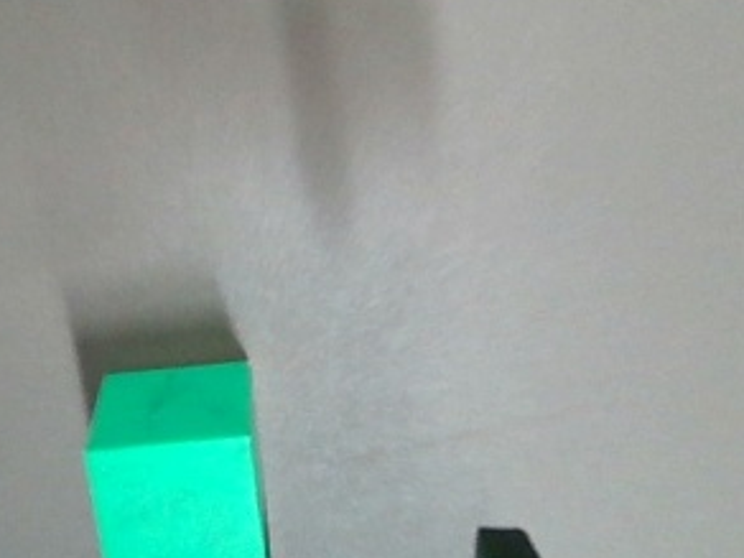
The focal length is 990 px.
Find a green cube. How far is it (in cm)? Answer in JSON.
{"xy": [169, 447], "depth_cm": 19.0}
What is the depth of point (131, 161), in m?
0.22
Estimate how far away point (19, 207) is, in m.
0.23
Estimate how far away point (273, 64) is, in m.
0.22
